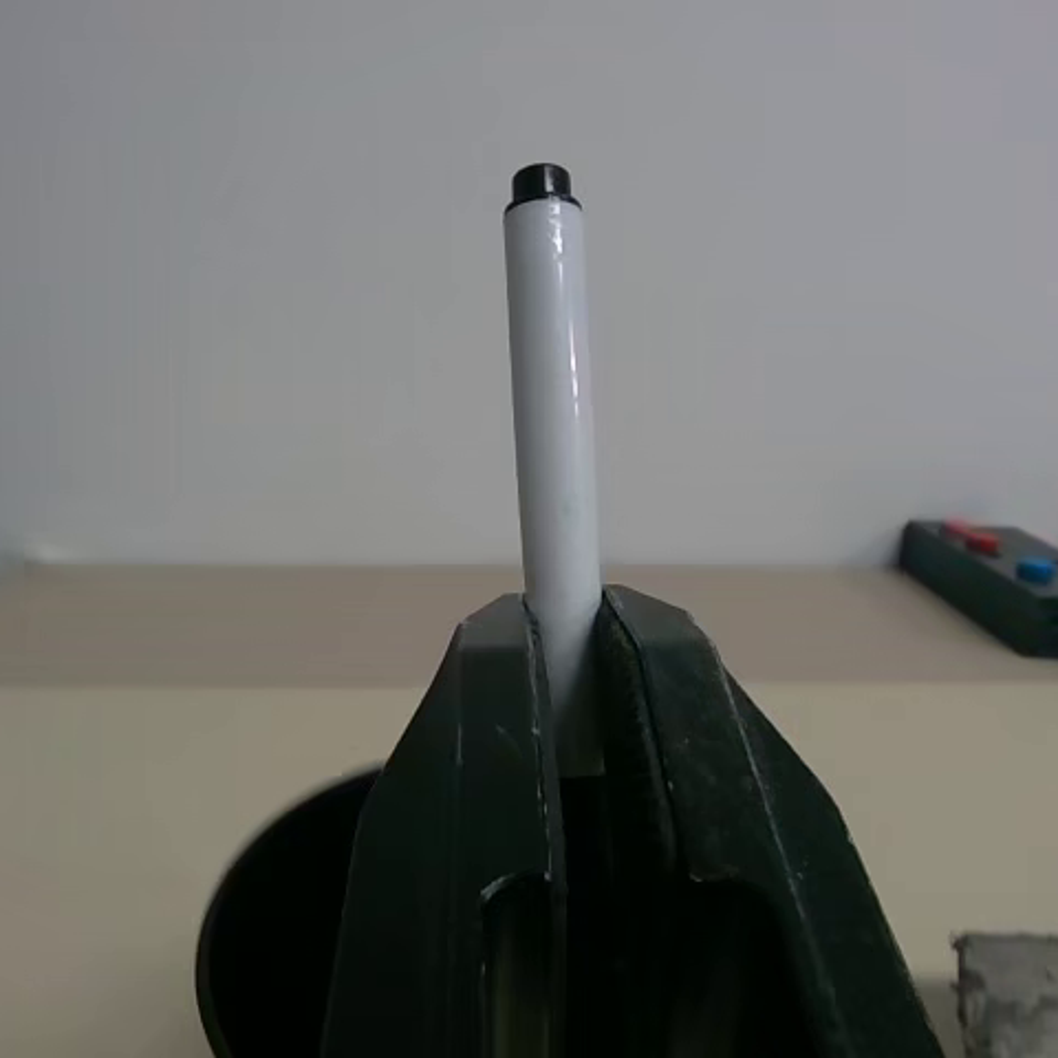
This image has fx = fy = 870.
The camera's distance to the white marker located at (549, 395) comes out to 9 centimetres.
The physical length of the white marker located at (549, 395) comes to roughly 6 centimetres.
